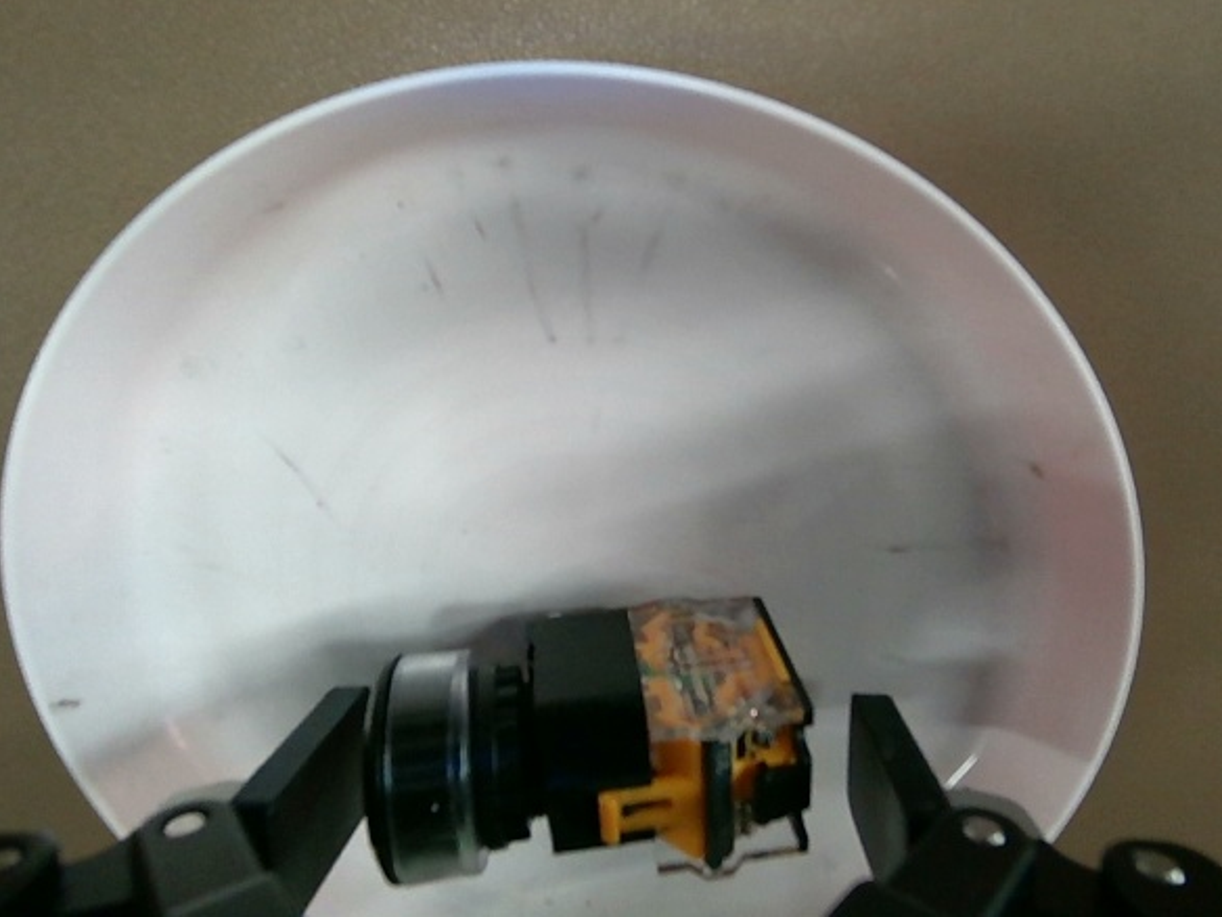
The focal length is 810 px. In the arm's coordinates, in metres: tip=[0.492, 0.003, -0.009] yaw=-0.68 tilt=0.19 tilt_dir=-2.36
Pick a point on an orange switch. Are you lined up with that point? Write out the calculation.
Orange switch: pixel (593, 752)
Where the gripper would land: (619, 713)
Gap right in the picture ≈ 0.000 m
Gap up in the picture ≈ 0.023 m (measured parallel to the ground, though from here the point appears below the landing spot)
Picture right, in the arm's axes = (cos(yaw), sin(yaw)) = (cos(-0.68), sin(-0.68)) = (0.778, -0.629)
Picture up, in the arm's axes = (-sin(yaw), cos(yaw)) = (0.629, 0.778)
Move = gap right × picture right + gap up × picture up = 0.000 × (0.778, -0.629) + 0.023 × (0.629, 0.778) = (0.014, 0.018) m
Target = tip + move = (0.492, 0.003) + (0.014, 0.018) = (0.506, 0.021) m
Distance to move = √(0.014² + 0.018²) = 0.023 m
Lined up (within 0.02 m)? 0.023 ≥ 0.02, so no
